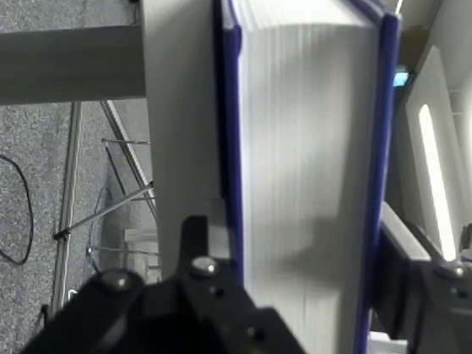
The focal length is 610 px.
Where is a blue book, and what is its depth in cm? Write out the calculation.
Pixel: (308, 33)
Opposite edges: (224, 155), (387, 155)
Apparent size = 387 − 224 = 163 px
True size ≈ 3.5 cm
Distance from the camera = focal length × true size / apparent size = 610 × 3.5 / 163 = 13.1 cm
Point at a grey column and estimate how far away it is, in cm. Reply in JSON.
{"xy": [72, 65], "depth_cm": 71.8}
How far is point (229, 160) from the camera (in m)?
0.139
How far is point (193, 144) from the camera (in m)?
0.191
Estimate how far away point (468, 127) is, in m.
4.590
